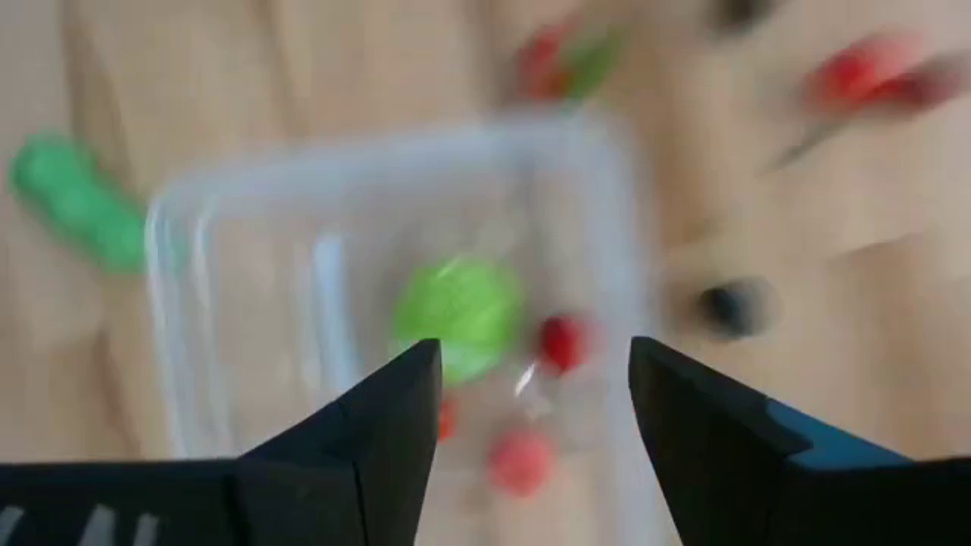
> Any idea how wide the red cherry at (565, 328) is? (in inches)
Looks like 0.8 inches.
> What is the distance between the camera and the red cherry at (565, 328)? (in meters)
It's about 0.224 meters away.
